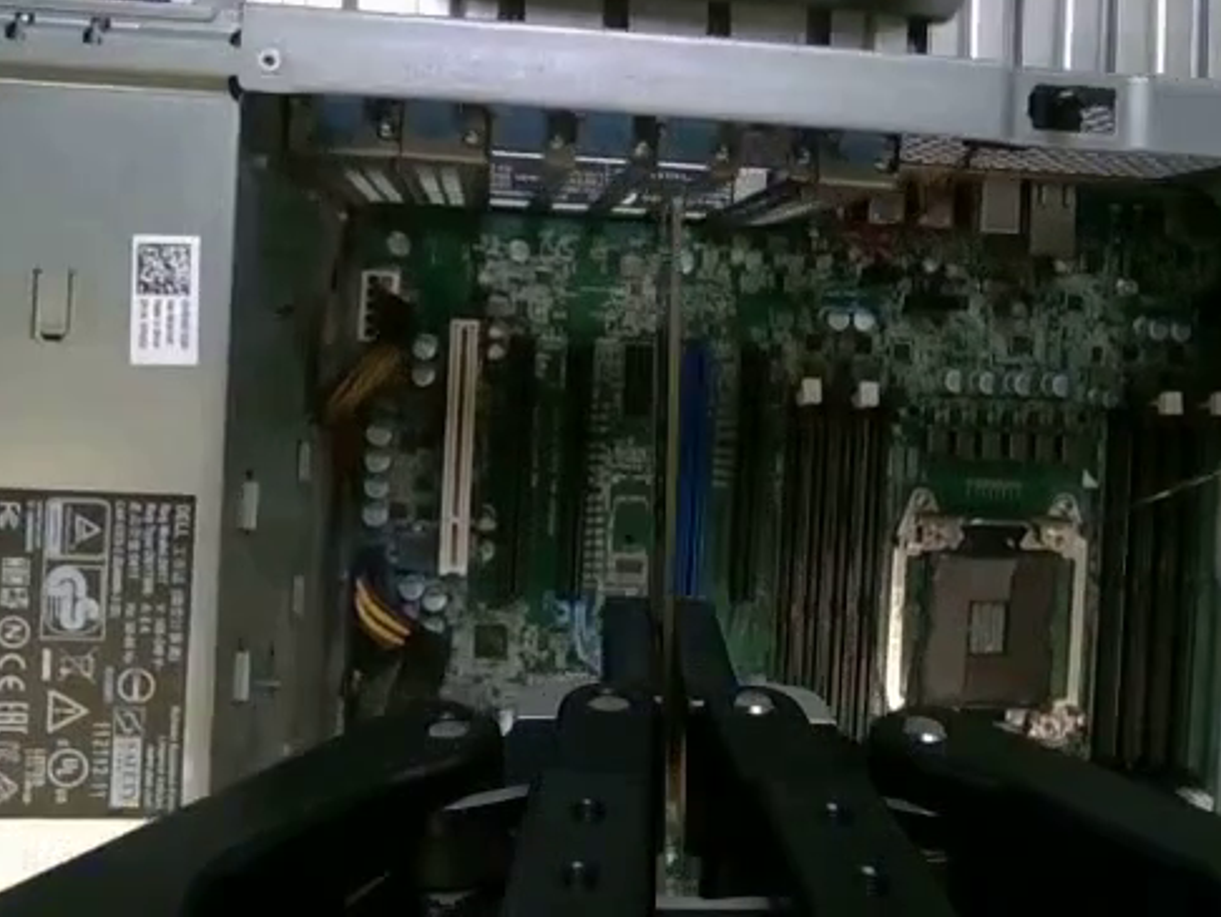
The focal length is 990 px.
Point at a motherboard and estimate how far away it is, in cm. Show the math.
Pixel: (883, 390)
Endpoints: (355, 456), (1137, 464)
Apparent span = sqrt((1137 - 355)^2 + (464 - 456)^2) = 782 px
Real span ≈ 28.8 cm
Distance = focal length * real span / apparent span = 990 * 28.8 / 782 = 36.5 cm
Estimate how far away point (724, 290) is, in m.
0.357
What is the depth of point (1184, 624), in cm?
37.1
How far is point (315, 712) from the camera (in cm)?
31.3
